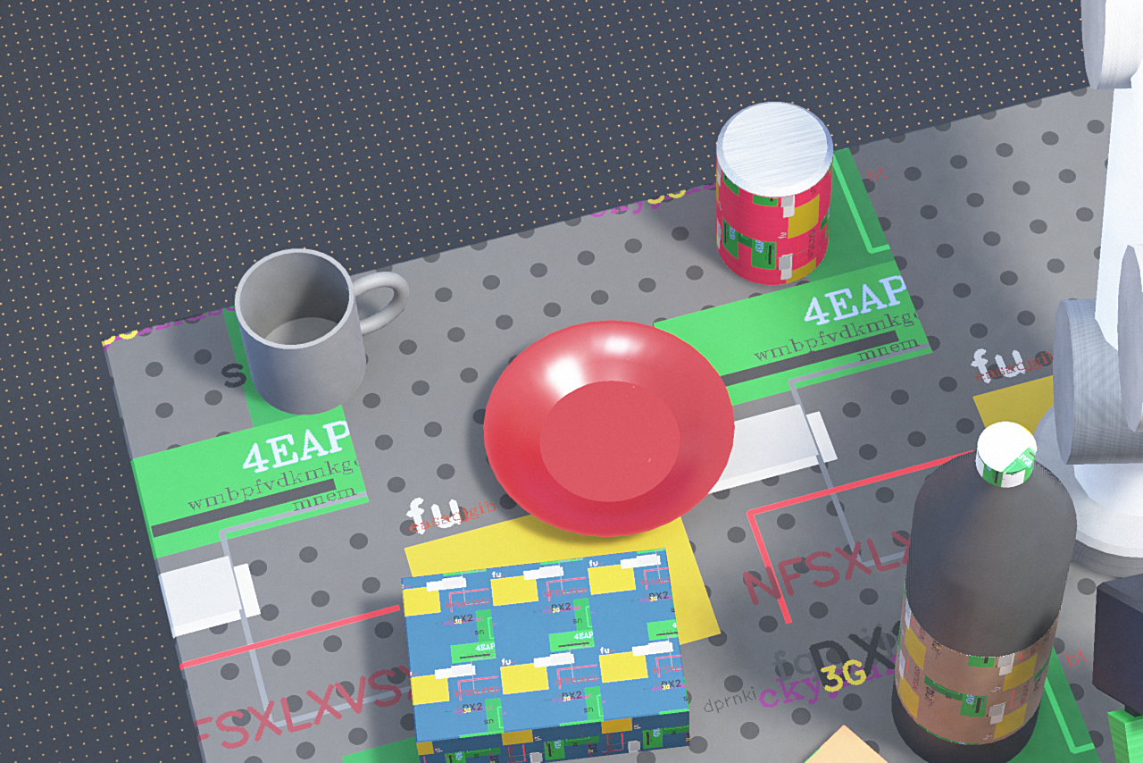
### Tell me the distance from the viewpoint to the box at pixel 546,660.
Roughly 183cm.

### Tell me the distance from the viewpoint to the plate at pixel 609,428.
Roughly 197cm.

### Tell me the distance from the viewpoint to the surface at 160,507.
Roughly 195cm.

